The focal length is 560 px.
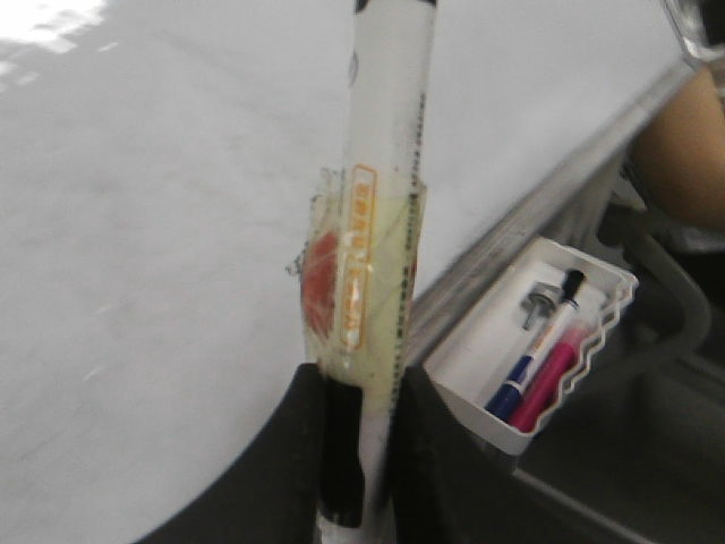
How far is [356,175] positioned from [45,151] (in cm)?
9.9

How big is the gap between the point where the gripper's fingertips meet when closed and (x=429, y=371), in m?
0.296

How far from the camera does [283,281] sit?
7.02 inches

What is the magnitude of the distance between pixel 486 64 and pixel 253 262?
0.187 m

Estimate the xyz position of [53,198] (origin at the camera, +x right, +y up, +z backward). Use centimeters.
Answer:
(-7.8, 1.3, -14.3)

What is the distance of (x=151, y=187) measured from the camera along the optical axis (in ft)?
0.524

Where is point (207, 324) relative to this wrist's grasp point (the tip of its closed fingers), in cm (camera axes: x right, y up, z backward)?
(-4.4, 1.2, -4.4)

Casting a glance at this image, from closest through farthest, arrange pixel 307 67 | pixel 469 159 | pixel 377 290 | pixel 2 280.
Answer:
1. pixel 377 290
2. pixel 2 280
3. pixel 307 67
4. pixel 469 159

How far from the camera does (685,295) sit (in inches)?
29.63

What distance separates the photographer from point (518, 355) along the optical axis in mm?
425

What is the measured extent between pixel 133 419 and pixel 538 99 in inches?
10.64

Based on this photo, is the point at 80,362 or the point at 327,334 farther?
the point at 80,362

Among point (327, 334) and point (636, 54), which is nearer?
point (327, 334)

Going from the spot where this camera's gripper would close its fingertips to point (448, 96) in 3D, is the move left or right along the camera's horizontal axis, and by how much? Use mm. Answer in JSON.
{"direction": "right", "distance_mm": 41}

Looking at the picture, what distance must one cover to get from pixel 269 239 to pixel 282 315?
0.025 metres

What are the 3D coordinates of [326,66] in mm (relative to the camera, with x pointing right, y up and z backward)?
(-15, 73, -224)

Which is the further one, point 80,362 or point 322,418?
point 80,362

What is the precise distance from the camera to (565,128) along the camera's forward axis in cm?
33.4

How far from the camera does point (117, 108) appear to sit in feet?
0.528

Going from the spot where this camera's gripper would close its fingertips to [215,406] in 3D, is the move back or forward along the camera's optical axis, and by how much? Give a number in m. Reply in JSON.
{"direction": "forward", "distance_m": 0.040}

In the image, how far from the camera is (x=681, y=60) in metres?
0.457

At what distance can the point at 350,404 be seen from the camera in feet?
0.319

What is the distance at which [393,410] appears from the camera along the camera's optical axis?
10.0 cm

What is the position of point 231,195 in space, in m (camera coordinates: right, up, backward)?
(-0.042, 0.017, -0.177)

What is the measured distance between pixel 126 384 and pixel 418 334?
106 millimetres

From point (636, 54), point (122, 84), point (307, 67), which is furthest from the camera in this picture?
point (636, 54)

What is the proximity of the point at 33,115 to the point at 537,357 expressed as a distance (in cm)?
36.1
